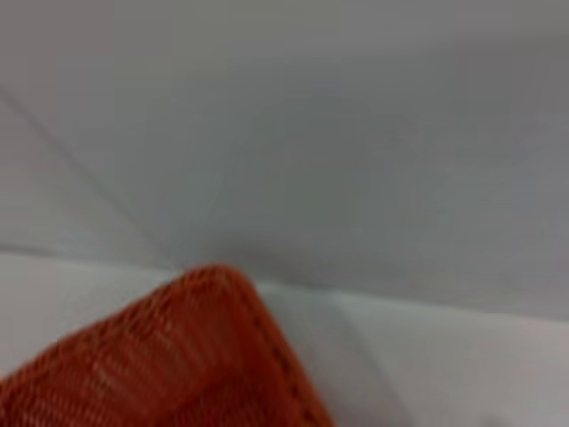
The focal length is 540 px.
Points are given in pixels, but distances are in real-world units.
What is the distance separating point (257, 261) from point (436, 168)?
19.3 cm

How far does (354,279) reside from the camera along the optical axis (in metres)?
0.39

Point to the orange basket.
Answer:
[179, 357]

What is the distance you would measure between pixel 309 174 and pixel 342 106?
2.29 inches

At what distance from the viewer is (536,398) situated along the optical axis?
332 millimetres

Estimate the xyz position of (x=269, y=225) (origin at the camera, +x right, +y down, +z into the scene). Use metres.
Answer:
(-0.014, 0.007, 0.354)

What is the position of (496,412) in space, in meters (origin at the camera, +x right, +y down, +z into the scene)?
(0.127, 0.122, 0.335)

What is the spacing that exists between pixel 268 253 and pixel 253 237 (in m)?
0.02

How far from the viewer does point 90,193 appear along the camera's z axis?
0.40 m

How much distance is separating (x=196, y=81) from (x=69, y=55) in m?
0.07

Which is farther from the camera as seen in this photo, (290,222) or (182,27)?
(290,222)

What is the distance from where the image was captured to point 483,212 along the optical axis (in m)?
0.28

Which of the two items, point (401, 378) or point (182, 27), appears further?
point (401, 378)

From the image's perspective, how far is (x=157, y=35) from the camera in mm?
239

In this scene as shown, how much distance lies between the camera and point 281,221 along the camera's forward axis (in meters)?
0.34

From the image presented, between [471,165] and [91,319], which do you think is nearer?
[471,165]

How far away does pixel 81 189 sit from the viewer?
39.8 cm

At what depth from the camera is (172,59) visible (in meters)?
0.25
